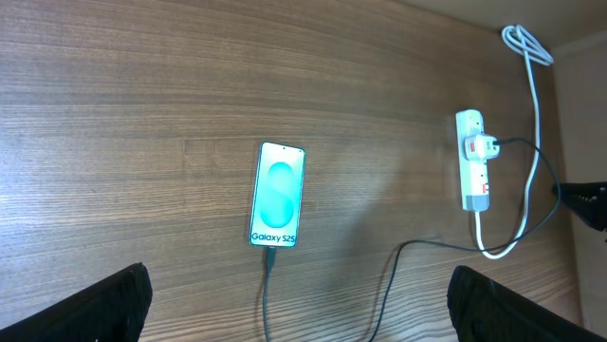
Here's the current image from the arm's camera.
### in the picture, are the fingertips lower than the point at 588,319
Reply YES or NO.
NO

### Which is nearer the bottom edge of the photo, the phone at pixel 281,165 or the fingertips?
the fingertips

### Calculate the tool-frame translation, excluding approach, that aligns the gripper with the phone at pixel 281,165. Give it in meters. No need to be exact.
left 0.03; down 0.12

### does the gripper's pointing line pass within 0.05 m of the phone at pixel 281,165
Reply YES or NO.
NO

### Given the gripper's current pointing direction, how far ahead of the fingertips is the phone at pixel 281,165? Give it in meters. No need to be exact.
0.33

